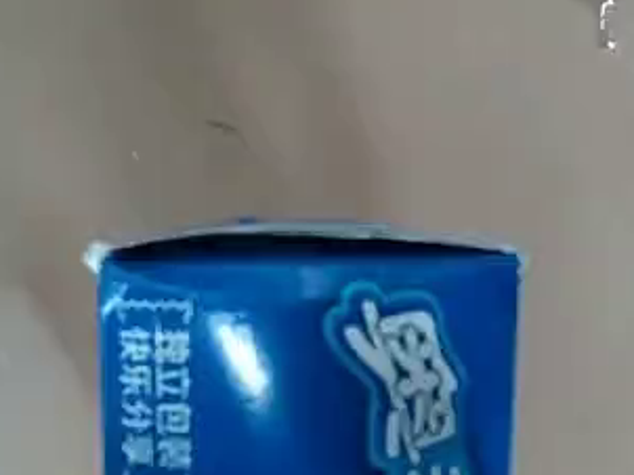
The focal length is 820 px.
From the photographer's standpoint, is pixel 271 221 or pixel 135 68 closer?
pixel 135 68

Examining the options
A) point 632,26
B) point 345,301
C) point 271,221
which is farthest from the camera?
point 271,221

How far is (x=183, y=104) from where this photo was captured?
454 mm

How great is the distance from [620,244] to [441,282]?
15.34 inches

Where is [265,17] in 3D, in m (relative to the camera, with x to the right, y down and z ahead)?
(-0.025, -0.109, 0.422)

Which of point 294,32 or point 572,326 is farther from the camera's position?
point 572,326

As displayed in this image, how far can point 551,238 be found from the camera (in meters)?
0.448

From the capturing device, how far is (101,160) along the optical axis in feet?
1.581

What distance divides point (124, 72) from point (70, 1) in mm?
44

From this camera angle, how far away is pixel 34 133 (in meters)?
0.482

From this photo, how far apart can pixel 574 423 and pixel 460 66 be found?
0.801ft

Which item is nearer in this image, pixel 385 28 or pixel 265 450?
pixel 265 450

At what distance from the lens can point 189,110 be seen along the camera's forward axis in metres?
0.455

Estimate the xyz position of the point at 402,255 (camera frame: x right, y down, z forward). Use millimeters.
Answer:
(9, 2, 85)

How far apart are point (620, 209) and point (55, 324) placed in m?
0.365

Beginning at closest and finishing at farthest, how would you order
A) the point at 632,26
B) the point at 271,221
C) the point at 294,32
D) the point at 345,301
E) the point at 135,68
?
the point at 345,301
the point at 632,26
the point at 294,32
the point at 135,68
the point at 271,221

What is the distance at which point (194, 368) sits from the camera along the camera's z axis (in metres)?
0.082

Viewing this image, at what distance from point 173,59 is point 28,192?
0.435 feet

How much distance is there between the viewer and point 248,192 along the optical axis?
18.59 inches

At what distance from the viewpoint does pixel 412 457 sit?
0.083 metres

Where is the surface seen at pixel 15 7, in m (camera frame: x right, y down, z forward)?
(-0.157, -0.119, 0.447)

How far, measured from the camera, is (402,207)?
17.98 inches
